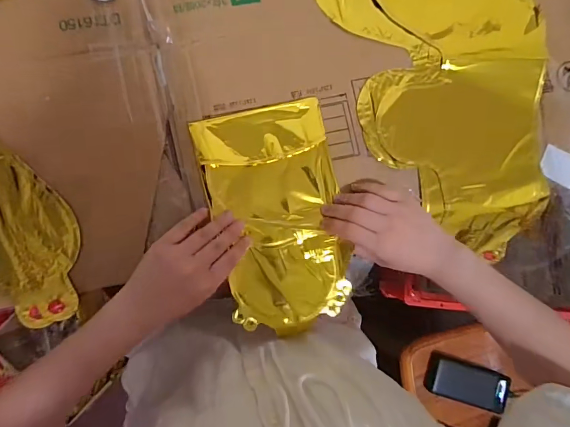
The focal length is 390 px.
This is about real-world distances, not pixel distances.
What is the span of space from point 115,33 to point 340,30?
250 millimetres

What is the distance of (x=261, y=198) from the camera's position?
43.0 centimetres

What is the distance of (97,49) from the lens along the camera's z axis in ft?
1.375

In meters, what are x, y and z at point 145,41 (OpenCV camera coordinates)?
(-0.152, -0.188, 0.426)

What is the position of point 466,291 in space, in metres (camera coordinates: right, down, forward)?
(0.189, 0.081, 0.408)

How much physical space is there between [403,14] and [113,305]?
45.3 centimetres

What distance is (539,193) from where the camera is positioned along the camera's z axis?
46.6 cm

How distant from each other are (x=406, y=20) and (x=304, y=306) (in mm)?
352

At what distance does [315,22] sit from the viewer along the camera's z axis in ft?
1.471

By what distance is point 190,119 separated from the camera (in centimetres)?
42.6

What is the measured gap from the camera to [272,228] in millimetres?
426

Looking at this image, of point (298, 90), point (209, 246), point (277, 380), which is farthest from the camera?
point (298, 90)

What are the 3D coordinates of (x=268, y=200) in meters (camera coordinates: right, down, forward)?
(-0.018, -0.015, 0.430)

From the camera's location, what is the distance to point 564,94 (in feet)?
1.498

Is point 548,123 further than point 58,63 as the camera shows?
Yes

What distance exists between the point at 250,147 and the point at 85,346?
258 millimetres

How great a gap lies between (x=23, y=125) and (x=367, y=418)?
0.426 metres

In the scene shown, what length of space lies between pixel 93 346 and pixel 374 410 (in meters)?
0.264

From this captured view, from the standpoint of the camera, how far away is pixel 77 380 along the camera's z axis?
366 millimetres

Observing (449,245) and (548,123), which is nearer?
(449,245)

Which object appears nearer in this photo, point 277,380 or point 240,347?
point 277,380

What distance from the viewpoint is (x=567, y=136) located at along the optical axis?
471 mm

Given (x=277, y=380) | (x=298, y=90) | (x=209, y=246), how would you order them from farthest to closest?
(x=298, y=90)
(x=209, y=246)
(x=277, y=380)
